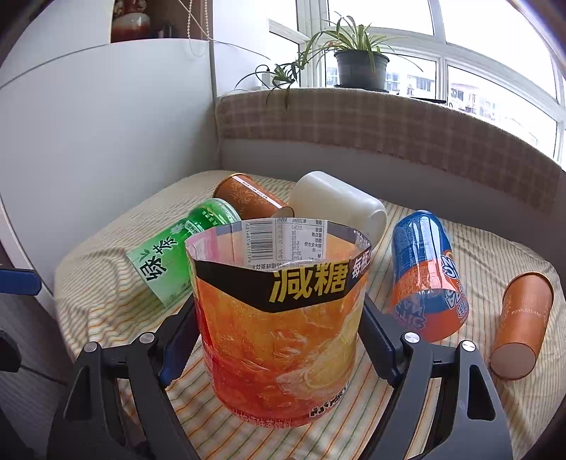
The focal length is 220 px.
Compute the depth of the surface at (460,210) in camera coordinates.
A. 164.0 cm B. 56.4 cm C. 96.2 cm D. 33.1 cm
D.

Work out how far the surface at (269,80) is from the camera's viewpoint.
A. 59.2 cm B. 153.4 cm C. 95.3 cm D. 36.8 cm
A.

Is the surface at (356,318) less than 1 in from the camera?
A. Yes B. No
B.

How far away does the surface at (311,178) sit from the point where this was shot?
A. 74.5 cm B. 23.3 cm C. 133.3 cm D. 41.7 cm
B.

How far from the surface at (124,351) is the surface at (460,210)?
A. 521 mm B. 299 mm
A.

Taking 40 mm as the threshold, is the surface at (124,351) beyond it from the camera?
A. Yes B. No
A.

